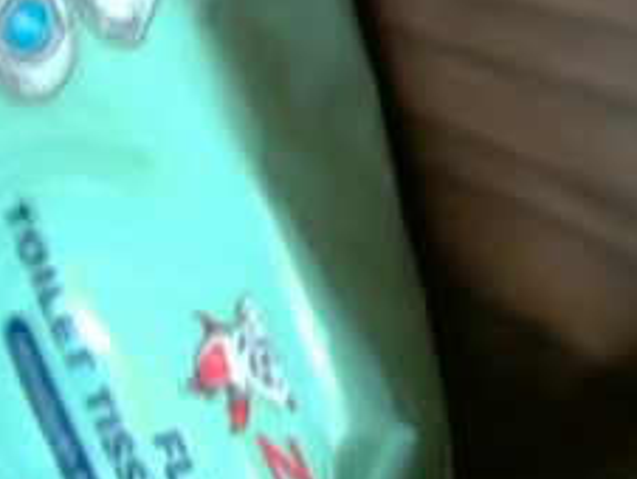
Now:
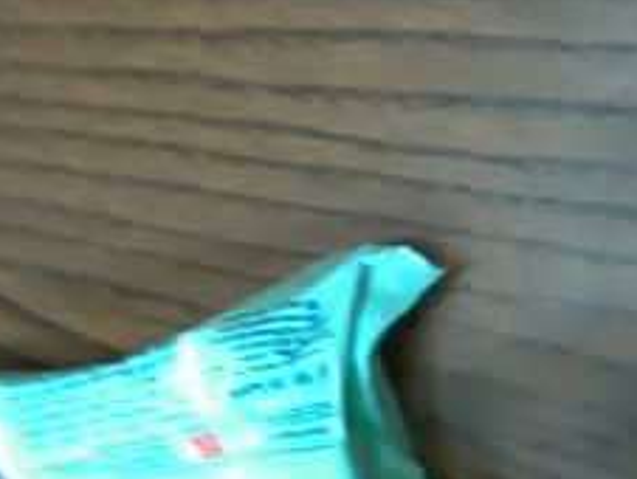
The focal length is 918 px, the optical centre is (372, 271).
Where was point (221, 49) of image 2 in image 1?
out of view
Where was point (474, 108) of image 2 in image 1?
out of view
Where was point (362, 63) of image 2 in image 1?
out of view
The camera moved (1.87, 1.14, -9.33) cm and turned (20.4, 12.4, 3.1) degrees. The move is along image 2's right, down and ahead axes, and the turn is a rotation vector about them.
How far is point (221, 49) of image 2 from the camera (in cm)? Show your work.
Same point in image 1: out of view, so can't triangulate
Estimated depth ~ 17.9 cm
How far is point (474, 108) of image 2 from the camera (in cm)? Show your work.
Same point in image 1: out of view, so can't triangulate
Estimated depth ~ 15.9 cm
